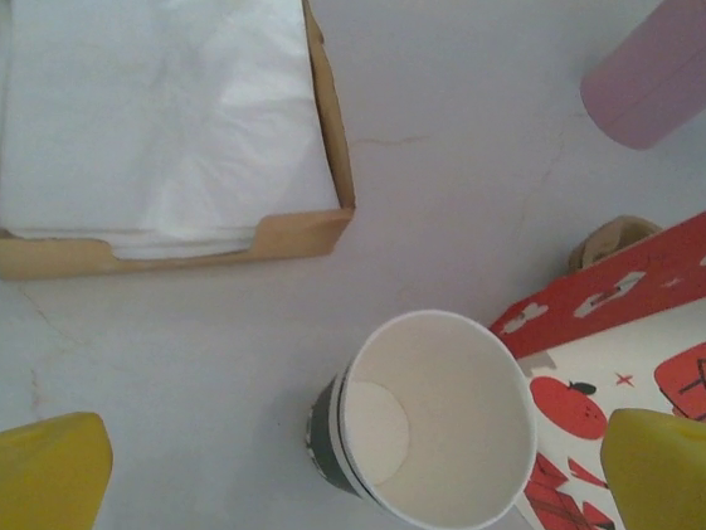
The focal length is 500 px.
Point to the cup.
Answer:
[434,421]

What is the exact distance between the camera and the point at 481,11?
1.704 ft

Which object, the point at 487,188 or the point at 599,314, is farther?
the point at 487,188

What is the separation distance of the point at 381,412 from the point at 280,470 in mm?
69

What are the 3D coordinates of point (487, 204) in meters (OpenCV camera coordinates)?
(0.114, -0.052, 0.421)

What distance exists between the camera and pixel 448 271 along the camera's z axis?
1.259 ft

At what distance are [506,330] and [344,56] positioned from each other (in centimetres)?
27.6

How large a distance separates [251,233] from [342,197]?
6.5cm

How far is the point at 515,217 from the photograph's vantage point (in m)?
0.43

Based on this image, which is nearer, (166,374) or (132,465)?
(132,465)

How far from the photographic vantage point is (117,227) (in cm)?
28.8

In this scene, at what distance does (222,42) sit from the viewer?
13.96 inches

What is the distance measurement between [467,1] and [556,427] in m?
0.45

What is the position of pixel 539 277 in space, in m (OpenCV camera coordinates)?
(0.153, 0.010, 0.409)

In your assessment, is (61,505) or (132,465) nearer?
(61,505)

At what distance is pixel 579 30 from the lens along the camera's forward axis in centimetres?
56.3

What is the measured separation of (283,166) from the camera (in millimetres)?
341

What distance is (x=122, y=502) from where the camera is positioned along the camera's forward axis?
0.867ft
